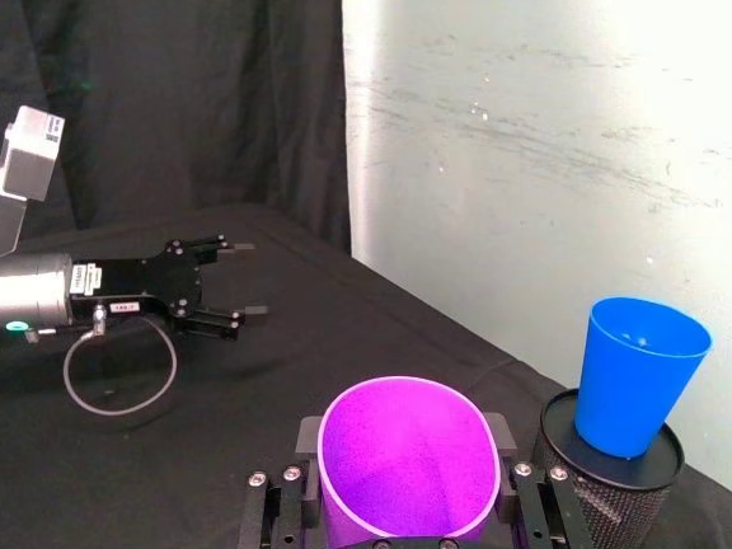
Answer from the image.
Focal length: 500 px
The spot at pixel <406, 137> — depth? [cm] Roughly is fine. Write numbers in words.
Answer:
one hundred one centimetres
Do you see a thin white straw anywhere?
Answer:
no
